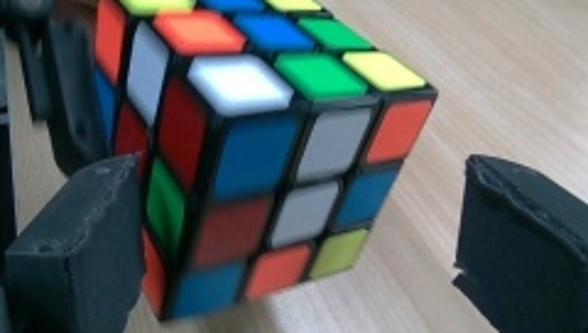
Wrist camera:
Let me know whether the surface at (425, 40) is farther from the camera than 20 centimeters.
yep

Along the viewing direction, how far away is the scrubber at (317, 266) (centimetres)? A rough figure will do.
no scrubber in this image

